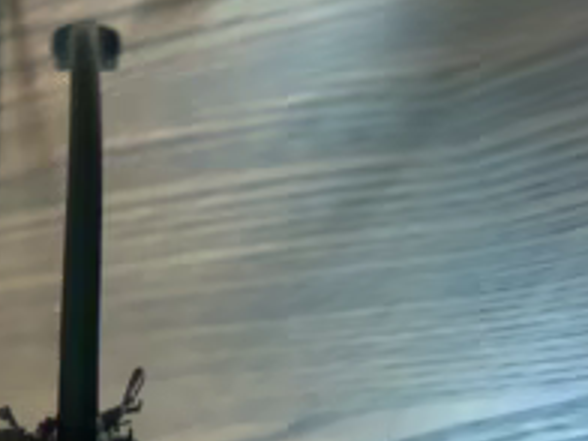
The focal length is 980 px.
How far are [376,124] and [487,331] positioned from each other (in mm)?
62

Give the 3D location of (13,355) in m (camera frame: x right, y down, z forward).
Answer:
(-0.090, 0.044, 0.308)

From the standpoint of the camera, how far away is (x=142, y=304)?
11.46 inches

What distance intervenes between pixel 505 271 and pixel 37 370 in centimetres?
14.5

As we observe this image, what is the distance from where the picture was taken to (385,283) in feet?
0.90

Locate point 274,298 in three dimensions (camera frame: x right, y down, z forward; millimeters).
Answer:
(-6, 22, 282)

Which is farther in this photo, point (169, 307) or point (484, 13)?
point (169, 307)

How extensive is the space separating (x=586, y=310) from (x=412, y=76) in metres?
0.07

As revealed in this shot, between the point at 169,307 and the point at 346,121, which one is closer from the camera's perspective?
the point at 346,121

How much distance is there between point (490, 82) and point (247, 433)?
12.6cm

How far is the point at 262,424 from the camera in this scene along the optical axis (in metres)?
0.30

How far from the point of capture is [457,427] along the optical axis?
0.29m

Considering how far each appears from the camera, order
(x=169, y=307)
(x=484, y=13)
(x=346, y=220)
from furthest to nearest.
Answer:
(x=169, y=307) > (x=346, y=220) > (x=484, y=13)

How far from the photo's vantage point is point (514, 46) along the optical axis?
0.24 metres

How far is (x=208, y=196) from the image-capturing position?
27.4cm

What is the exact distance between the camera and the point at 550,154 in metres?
0.25

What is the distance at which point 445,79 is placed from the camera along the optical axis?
9.88 inches

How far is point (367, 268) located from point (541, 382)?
52mm

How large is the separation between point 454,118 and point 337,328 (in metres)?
0.07

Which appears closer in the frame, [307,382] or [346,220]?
[346,220]

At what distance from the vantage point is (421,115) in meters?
0.26

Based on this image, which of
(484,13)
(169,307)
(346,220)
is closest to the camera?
(484,13)

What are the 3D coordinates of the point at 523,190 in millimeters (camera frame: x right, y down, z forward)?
(55, -8, 258)
